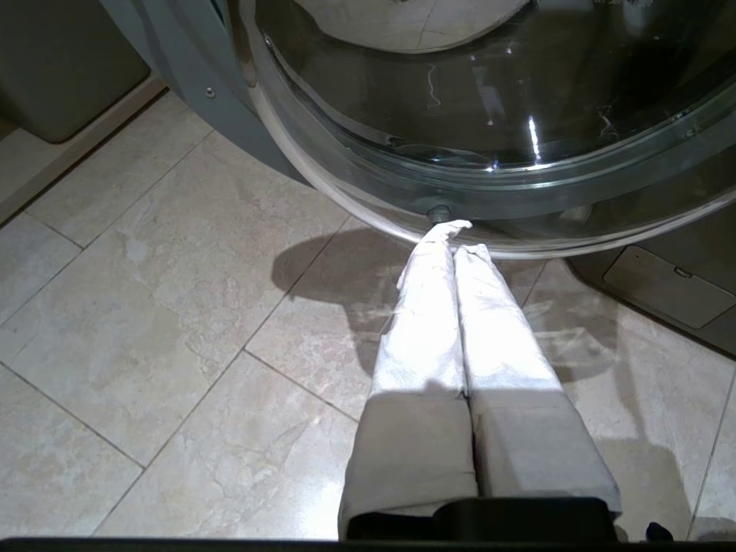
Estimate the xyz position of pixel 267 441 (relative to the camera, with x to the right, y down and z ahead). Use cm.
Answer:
(-13.9, 22.9, 70.5)

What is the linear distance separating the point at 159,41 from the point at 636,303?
2.366 feet

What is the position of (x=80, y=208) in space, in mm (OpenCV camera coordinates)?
(-496, -116, 907)

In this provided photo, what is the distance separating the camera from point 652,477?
0.66m

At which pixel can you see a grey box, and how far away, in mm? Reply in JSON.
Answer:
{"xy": [29, 68], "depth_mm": 792}

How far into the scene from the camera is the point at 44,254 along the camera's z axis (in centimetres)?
86.5

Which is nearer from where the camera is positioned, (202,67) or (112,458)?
(202,67)

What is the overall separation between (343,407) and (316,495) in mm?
121

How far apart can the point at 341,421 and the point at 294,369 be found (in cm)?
10.5

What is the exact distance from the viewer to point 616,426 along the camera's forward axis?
69.3cm

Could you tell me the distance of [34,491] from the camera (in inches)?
27.30

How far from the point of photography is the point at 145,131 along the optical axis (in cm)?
99.4

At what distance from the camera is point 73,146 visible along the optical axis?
92.8 centimetres

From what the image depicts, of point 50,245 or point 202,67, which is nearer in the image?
point 202,67

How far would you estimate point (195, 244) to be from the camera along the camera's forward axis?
86.6 cm

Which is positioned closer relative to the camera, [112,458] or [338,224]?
[112,458]

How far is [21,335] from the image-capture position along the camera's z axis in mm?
797

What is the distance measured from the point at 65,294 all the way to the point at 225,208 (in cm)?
28.1
